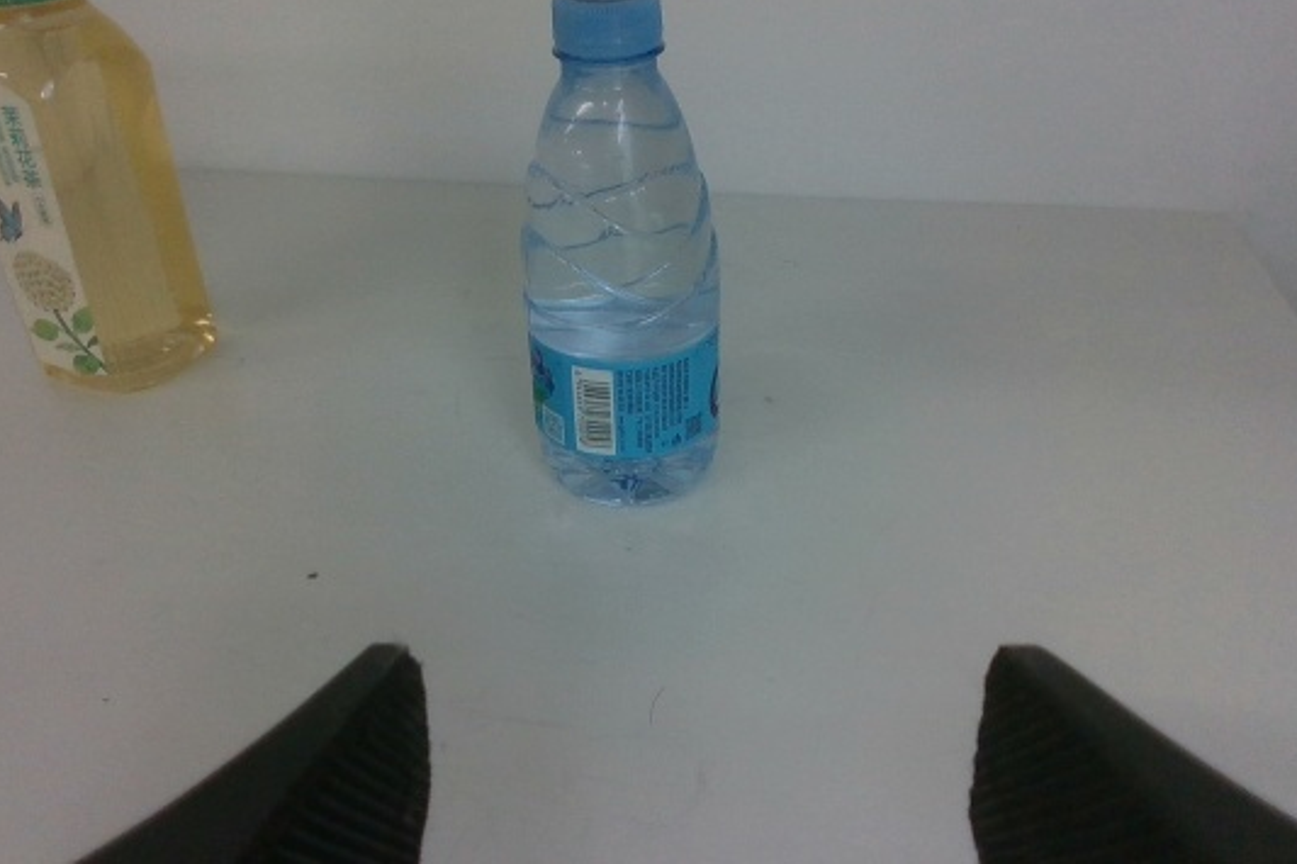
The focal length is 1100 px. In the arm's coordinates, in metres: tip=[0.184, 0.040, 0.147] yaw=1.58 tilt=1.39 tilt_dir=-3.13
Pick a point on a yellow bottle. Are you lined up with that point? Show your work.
Yellow bottle: at (79, 208)
Where the gripper would land if it went straight down: below the picture
Offset right in the picture ≈ -0.221 m
Offset up in the picture ≈ 0.310 m
Picture right, in the arm's axes = (cos(yaw), sin(yaw)) = (cos(1.58), sin(1.58)) = (-0.009, 1.000)
Picture up, in the arm's axes = (-sin(yaw), cos(yaw)) = (-1.000, -0.009)
Move = offset right · picture right + offset up · picture up = -0.221 · (-0.009, 1.000) + 0.310 · (-1.000, -0.009) = (-0.308, -0.224) m
Target = tip + move = (0.184, 0.040) + (-0.308, -0.224) = (-0.124, -0.184) m
Distance to move = √((-0.308)² + (-0.224)²) = 0.381 m
Lined up (within 0.02 m)? 0.381 ≥ 0.02, so no
